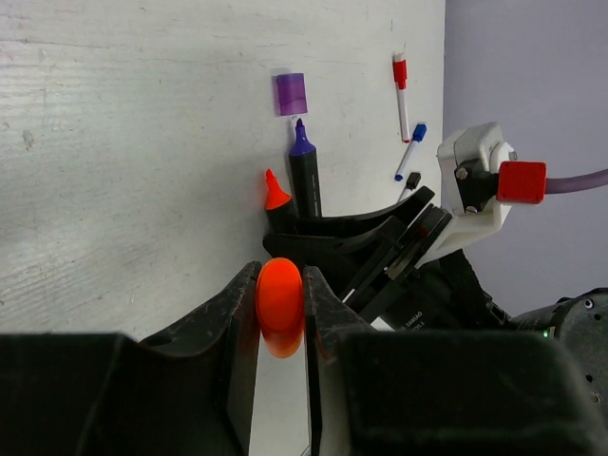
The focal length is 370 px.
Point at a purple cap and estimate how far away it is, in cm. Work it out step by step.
Location: (290, 85)
Endpoints: (289, 73), (293, 114)
Span in pixels = √((293 - 289)² + (114 - 73)²) = 41 px
Actual span ≈ 3.0 cm
Distance from the camera = focal length · actual span / span in pixels = 370 · 3.0 / 41 = 27.1 cm
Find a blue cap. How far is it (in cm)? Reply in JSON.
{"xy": [419, 133], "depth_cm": 52.5}
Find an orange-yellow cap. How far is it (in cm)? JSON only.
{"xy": [279, 294], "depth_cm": 11.4}
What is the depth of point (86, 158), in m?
0.18
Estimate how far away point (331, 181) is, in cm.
37.1
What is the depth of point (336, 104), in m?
0.36
